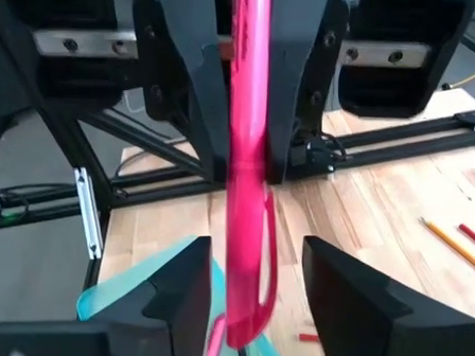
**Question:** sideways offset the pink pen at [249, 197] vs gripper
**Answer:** 0.4 cm left

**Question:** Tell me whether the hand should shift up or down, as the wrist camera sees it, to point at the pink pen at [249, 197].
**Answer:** up

